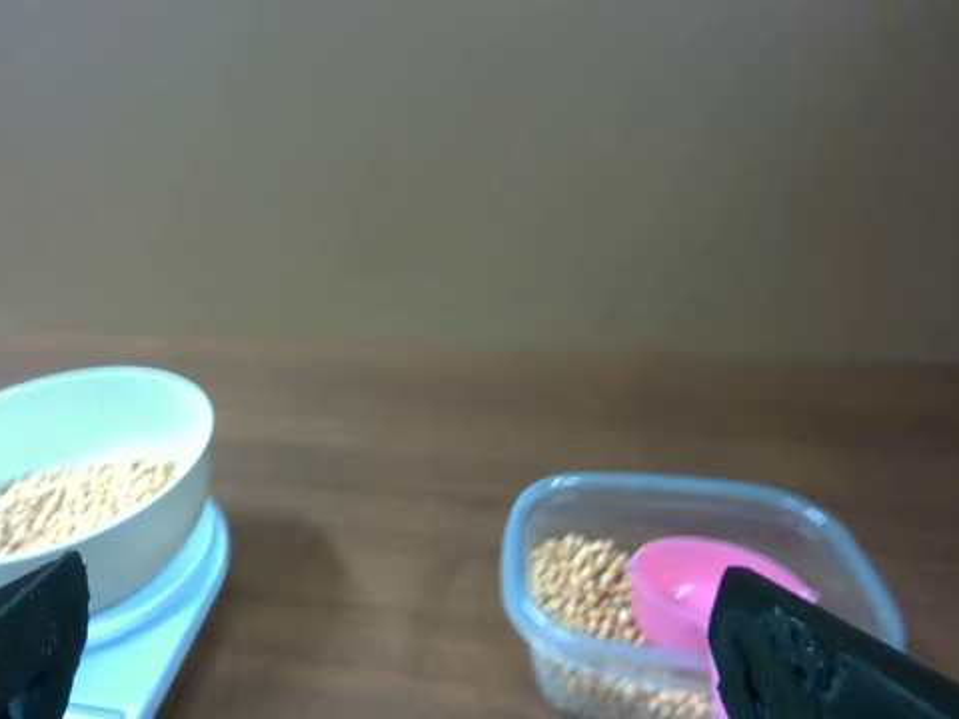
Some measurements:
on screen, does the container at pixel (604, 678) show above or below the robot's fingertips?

Below

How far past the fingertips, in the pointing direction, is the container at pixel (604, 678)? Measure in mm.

Roughly 120 millimeters

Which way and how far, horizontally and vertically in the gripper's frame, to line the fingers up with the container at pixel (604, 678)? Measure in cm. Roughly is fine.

8 centimeters right; 16 centimeters down

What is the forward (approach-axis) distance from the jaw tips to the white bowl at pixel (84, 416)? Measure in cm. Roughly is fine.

Roughly 28 centimeters

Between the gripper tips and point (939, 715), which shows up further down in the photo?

Point (939, 715)

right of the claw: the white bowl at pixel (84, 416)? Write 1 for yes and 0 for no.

0

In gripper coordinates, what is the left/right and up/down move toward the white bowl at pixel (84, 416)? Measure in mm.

203 millimeters left; 133 millimeters down

